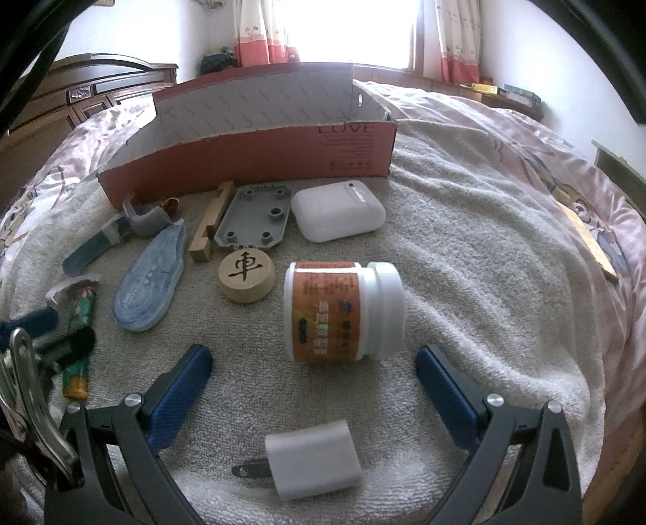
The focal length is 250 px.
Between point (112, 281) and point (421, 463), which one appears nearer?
point (421, 463)

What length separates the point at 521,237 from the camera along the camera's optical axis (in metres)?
0.14

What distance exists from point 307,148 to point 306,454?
183mm

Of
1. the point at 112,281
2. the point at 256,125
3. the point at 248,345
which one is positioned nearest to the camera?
the point at 248,345

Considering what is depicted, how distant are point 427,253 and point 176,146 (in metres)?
0.19

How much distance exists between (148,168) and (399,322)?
20.7 centimetres

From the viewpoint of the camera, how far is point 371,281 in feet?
0.28

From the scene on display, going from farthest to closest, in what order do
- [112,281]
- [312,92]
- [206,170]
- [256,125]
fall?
[256,125], [312,92], [206,170], [112,281]

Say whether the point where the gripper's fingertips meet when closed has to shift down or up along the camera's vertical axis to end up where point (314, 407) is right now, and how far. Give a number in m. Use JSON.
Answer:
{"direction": "down", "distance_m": 0.018}

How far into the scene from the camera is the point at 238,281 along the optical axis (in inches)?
4.70

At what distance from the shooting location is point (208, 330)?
114 mm

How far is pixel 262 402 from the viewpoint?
94 mm

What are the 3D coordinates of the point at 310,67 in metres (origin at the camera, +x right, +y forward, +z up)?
(-0.002, 0.216, 0.248)

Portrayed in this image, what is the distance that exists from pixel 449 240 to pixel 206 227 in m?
0.16

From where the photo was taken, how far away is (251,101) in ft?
0.81

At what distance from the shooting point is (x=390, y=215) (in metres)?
0.16

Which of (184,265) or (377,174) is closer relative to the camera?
(184,265)

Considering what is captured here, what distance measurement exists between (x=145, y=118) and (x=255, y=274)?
799mm

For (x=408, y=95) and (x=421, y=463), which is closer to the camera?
(x=421, y=463)

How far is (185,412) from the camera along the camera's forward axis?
7.8 cm

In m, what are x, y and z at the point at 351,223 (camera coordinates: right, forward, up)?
(0.023, 0.140, 0.031)

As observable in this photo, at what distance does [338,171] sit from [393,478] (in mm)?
203

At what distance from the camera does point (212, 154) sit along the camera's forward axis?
6.25 inches

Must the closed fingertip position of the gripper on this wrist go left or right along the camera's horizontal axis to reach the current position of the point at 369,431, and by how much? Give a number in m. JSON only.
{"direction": "right", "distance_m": 0.022}

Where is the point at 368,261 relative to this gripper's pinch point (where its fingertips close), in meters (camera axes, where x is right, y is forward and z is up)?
(0.031, 0.009, 0.045)

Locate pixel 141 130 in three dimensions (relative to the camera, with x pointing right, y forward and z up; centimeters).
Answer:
(-21.7, 21.6, 18.5)

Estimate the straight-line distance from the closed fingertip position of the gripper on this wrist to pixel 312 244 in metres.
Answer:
0.06
